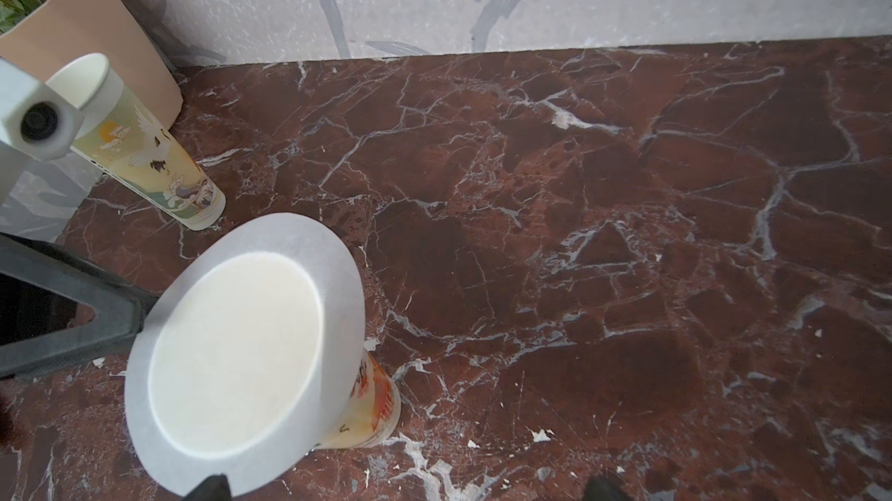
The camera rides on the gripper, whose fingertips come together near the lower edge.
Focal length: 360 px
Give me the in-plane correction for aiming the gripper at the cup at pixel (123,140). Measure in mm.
Left by 270 mm / up by 53 mm.

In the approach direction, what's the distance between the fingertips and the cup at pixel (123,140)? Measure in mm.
298 mm.

